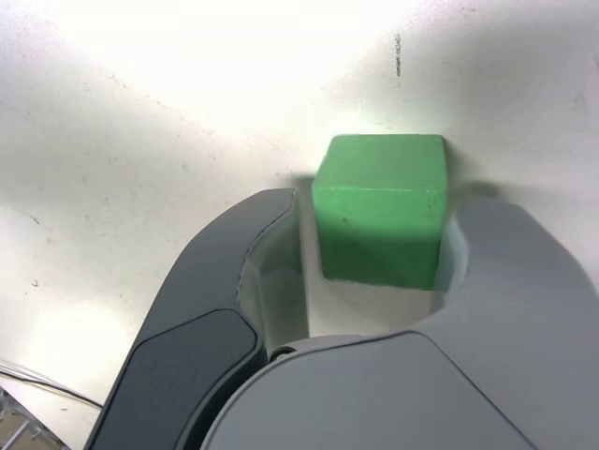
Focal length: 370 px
Check whether the width of the green cube is under 8 centimeters. Reply YES or NO. -> YES
How far back from the lens is the green cube? No need to be exact. -> ~10 centimeters
